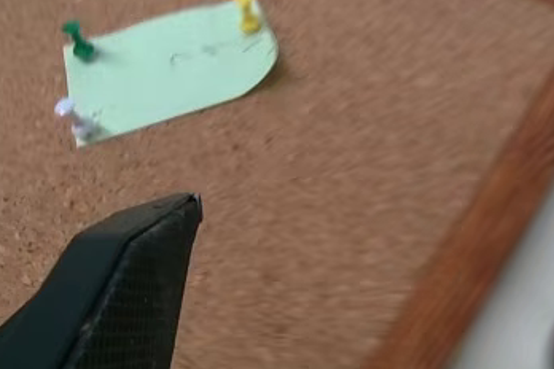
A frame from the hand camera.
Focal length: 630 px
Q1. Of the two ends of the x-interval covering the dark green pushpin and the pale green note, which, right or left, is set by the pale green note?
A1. right

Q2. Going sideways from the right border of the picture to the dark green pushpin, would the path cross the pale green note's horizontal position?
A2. yes

